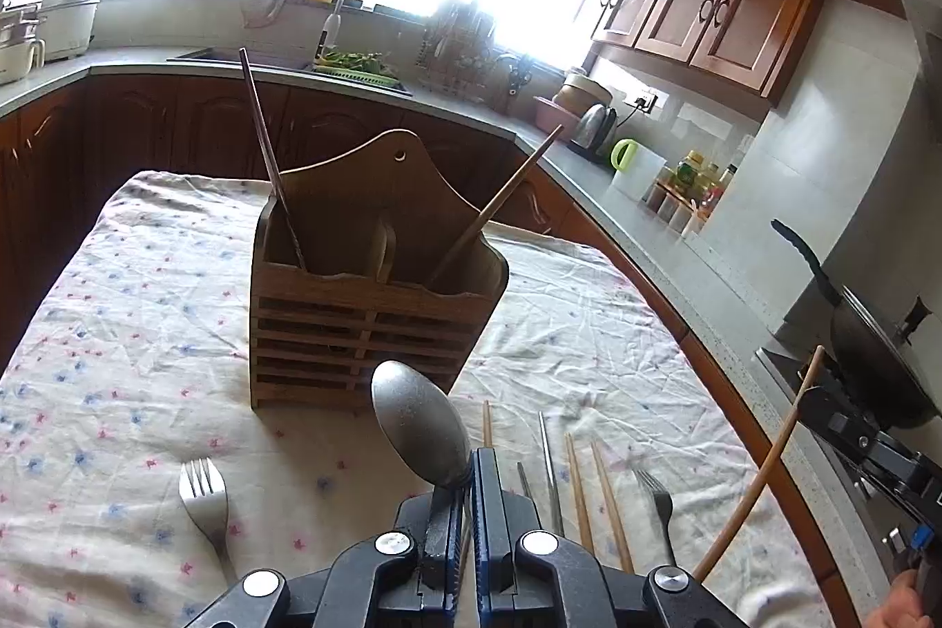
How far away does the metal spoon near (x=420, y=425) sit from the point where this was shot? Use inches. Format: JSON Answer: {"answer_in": 3.7}
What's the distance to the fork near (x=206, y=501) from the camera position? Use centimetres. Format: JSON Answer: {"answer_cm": 19.7}
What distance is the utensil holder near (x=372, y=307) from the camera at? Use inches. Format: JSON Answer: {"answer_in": 9.3}
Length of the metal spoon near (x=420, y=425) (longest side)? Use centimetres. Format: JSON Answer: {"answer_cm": 3.6}
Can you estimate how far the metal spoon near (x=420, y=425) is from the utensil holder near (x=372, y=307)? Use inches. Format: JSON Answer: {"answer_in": 6.0}
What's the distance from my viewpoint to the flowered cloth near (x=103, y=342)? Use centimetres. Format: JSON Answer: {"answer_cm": 24.4}
